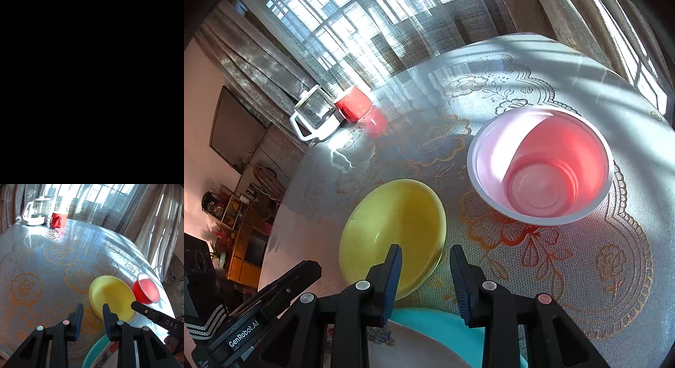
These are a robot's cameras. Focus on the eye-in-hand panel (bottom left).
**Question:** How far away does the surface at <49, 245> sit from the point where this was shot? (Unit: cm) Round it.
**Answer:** The depth is 27cm.

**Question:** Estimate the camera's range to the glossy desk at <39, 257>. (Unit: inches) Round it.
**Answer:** The camera is 9in from the glossy desk at <39, 257>.

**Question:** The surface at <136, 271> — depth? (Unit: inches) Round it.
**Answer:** The surface at <136, 271> sits about 14in away.

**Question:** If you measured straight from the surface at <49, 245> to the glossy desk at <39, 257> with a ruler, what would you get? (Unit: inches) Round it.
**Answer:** Just about 3in.

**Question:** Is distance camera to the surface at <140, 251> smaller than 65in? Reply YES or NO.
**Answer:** YES

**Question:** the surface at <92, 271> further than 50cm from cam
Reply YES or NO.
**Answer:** NO

